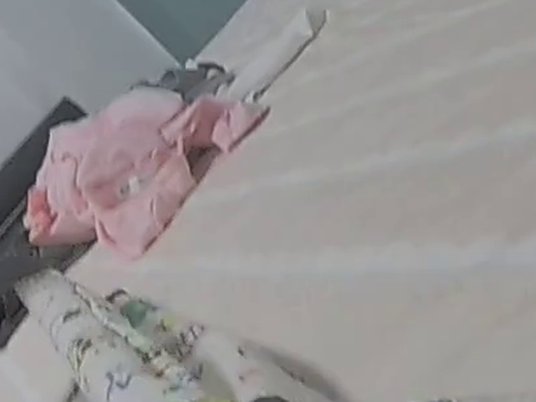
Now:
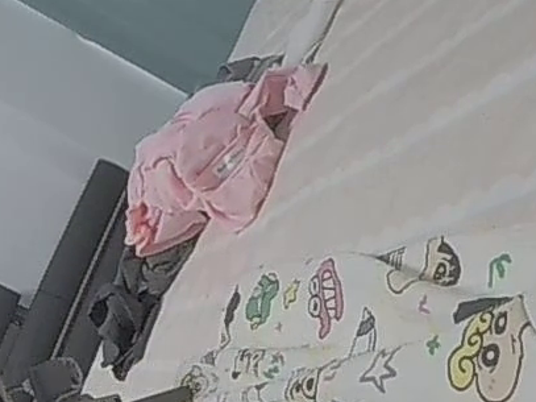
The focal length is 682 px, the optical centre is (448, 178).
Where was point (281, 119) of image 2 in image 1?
[202, 154]
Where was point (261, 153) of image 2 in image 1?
[168, 187]
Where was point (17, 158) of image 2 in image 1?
out of view
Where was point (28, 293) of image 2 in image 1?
out of view
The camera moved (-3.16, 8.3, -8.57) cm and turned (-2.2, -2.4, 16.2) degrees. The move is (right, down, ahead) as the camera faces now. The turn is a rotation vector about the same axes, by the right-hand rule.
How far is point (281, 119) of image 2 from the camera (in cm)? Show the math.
Same point in image 1: (202, 154)
Lens distortion: too large to triangulate
Depth by eye ≈ 79.4 cm
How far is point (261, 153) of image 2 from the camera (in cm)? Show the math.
Same point in image 1: (168, 187)
Lens distortion: too large to triangulate
Depth by eye ≈ 73.1 cm
